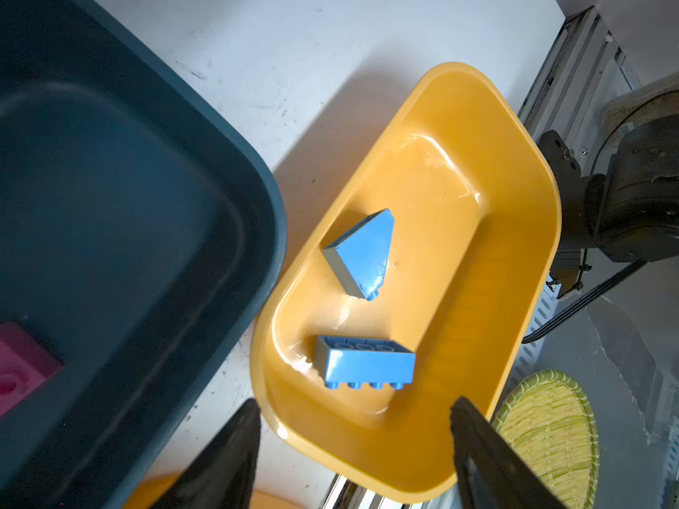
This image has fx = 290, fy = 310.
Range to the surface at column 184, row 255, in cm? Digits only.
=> 17.9
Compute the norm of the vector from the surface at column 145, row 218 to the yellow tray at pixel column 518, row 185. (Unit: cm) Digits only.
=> 27.5
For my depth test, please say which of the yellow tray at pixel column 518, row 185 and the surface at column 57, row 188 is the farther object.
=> yellow tray at pixel column 518, row 185
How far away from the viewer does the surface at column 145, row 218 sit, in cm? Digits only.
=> 17.2
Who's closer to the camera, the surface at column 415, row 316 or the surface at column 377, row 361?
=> surface at column 377, row 361
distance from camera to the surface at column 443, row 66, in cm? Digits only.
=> 17.7
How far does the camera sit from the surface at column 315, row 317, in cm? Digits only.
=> 20.9
